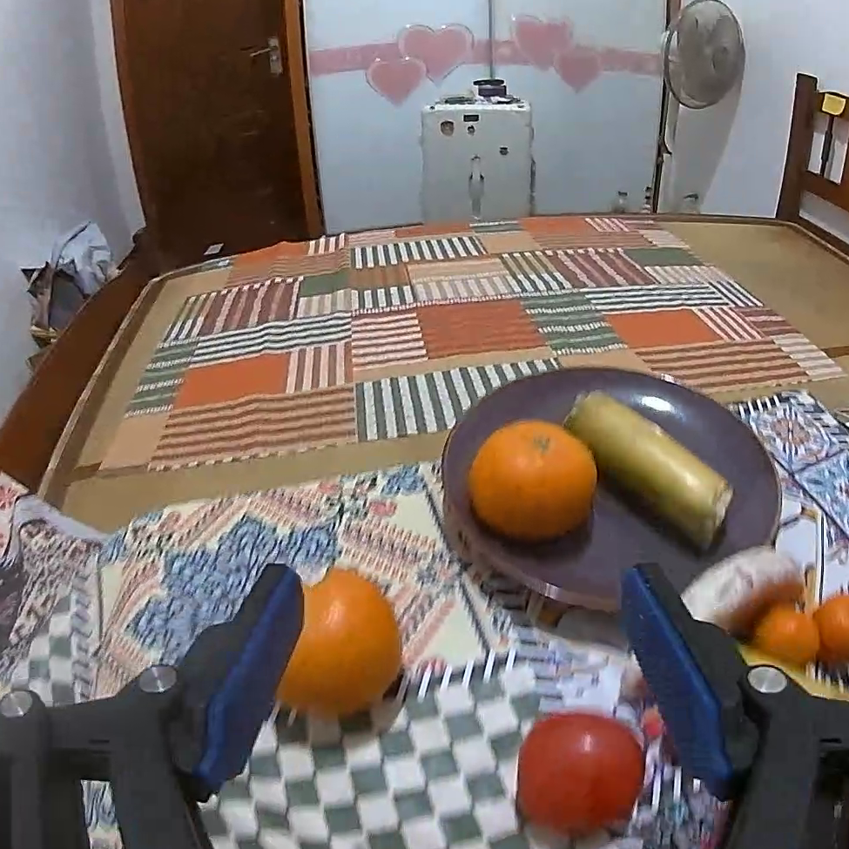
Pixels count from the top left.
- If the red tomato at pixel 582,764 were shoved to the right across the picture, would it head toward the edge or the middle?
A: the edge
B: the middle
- A
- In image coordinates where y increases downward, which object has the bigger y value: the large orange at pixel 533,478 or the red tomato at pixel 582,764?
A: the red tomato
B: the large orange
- A
